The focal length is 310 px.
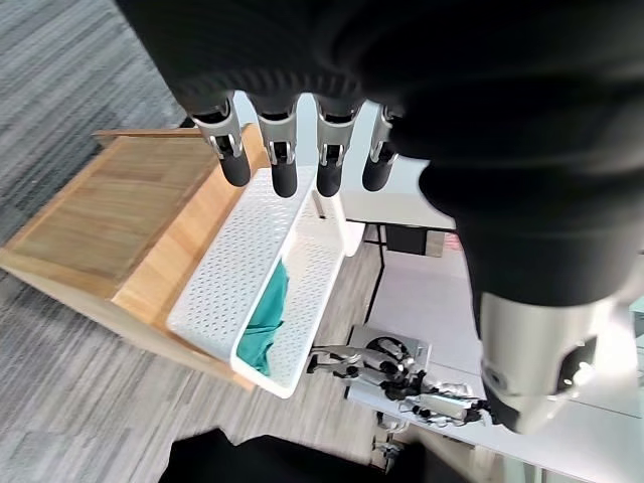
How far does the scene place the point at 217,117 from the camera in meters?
0.113

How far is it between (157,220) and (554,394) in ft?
1.523

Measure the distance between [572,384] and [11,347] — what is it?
2.891 ft

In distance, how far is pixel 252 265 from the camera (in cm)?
40.5

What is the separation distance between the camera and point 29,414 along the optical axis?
64.4 cm

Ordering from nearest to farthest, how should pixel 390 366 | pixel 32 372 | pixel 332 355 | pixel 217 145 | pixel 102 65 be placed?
1. pixel 217 145
2. pixel 32 372
3. pixel 102 65
4. pixel 390 366
5. pixel 332 355

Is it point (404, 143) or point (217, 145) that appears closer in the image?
point (404, 143)

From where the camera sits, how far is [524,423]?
4.26 inches

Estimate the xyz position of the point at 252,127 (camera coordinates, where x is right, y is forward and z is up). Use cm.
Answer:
(-12.4, 51.1, 21.4)

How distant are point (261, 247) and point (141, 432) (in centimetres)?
77.8

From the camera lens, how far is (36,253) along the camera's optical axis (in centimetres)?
48.9

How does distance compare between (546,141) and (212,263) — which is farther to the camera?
(212,263)

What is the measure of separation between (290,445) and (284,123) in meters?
0.154

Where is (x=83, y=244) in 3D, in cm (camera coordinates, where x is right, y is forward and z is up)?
(-35.6, 45.9, 2.3)

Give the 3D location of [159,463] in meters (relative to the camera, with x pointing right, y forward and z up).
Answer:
(-0.488, 0.912, -0.588)

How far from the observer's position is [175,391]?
0.944 metres

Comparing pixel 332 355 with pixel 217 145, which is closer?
pixel 217 145

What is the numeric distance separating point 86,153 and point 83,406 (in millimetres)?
584

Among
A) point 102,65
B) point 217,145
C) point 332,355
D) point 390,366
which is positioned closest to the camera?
point 217,145

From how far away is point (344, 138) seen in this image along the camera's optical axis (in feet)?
0.471

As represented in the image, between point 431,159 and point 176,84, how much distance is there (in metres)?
0.061

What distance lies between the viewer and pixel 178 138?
571 mm

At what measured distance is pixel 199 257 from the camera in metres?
0.445
